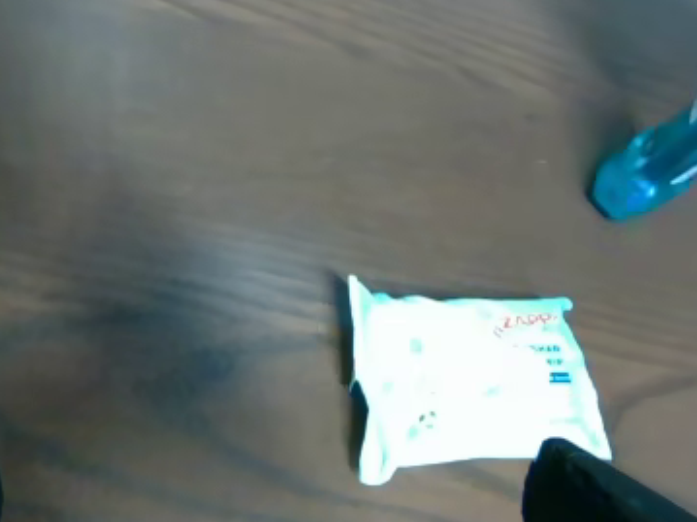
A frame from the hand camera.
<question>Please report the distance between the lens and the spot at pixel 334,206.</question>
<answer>That's 0.326 meters.</answer>
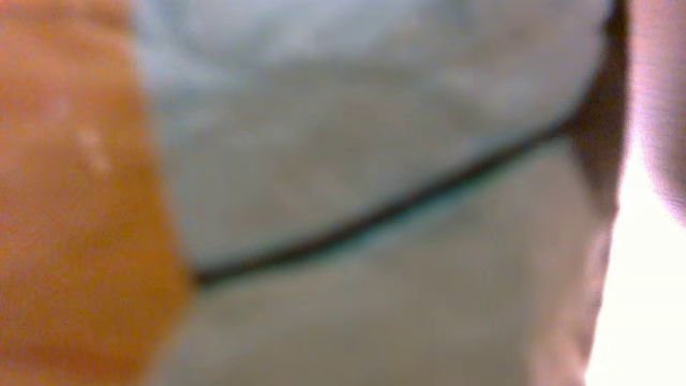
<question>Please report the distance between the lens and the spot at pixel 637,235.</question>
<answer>That's 0.161 meters.</answer>
